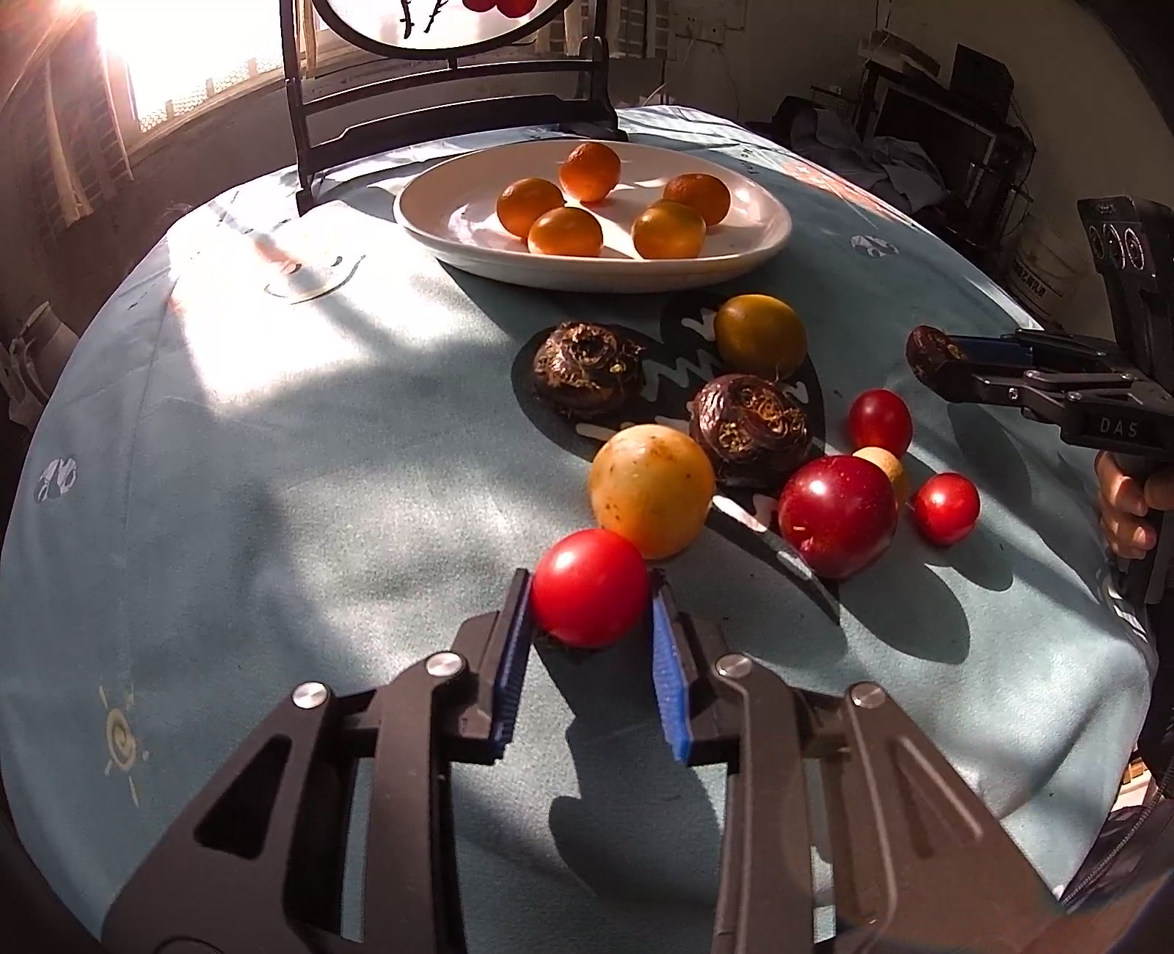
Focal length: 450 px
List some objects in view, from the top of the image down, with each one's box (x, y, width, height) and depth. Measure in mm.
1. black wooden chair: [280, 0, 346, 214]; 428 mm
2. white oval plate: [395, 139, 397, 154]; 270 mm
3. orange fruit: [560, 142, 61, 61]; 260 mm
4. orange fruit: [663, 173, 69, 54]; 246 mm
5. orange fruit: [496, 178, 69, 62]; 222 mm
6. orange fruit: [631, 200, 76, 59]; 203 mm
7. orange fruit: [528, 207, 76, 50]; 198 mm
8. yellow round fruit: [715, 294, 93, 88]; 170 mm
9. yellow round fruit: [588, 424, 127, 136]; 117 mm
10. yellow round fruit: [853, 447, 57, 62]; 138 mm

